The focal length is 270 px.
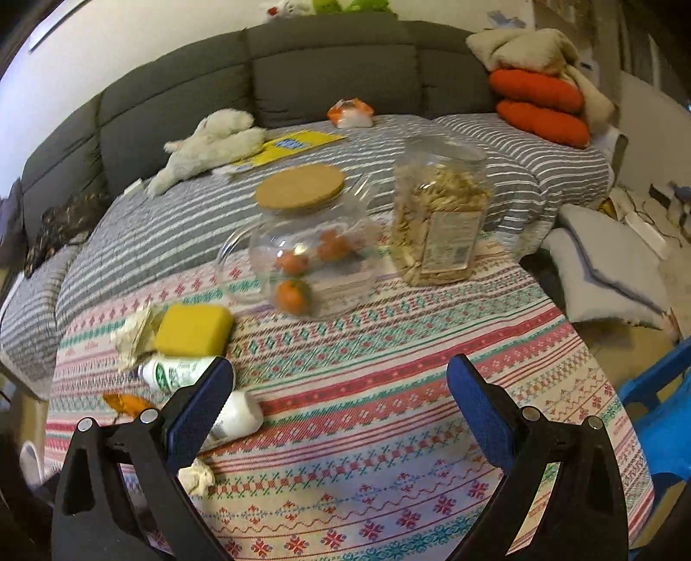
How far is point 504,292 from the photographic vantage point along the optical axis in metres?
0.276

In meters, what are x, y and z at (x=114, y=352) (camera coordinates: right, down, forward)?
(-0.313, 0.093, 0.263)

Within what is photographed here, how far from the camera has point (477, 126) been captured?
24.84 inches

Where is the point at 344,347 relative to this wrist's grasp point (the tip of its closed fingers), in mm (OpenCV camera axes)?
(3, 22, 121)

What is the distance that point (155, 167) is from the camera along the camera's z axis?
0.625 meters

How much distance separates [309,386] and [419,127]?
67.5 centimetres

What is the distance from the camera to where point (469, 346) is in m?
0.233

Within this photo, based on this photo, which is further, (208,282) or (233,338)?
(208,282)

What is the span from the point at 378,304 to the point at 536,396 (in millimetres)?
193

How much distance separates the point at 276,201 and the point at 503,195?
46.5 centimetres

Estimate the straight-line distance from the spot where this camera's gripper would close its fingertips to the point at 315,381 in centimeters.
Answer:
11.3

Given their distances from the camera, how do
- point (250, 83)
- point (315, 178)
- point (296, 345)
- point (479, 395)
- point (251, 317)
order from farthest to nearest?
1. point (250, 83)
2. point (251, 317)
3. point (296, 345)
4. point (315, 178)
5. point (479, 395)

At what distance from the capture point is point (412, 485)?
0.154 m

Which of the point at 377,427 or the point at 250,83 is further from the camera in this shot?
the point at 250,83

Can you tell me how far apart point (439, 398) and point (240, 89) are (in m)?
0.896

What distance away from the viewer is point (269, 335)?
26.7 cm

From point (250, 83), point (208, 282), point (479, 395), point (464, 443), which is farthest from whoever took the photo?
point (250, 83)

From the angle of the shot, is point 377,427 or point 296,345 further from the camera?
point 296,345

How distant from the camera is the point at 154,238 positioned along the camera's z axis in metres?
0.347

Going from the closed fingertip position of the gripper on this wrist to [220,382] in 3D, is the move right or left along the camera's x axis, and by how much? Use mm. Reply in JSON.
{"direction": "left", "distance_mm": 50}

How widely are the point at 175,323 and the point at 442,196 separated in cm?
30.2

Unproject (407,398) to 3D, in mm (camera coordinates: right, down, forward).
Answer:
(58, 96, 207)

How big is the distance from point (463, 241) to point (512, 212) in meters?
0.344

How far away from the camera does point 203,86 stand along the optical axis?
571mm

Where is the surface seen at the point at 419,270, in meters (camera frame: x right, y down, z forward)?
(0.086, -0.017, 0.276)

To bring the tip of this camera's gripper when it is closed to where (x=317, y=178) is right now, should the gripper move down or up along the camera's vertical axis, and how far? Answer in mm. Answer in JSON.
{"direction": "up", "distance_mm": 133}

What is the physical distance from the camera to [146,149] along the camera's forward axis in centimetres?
59.2
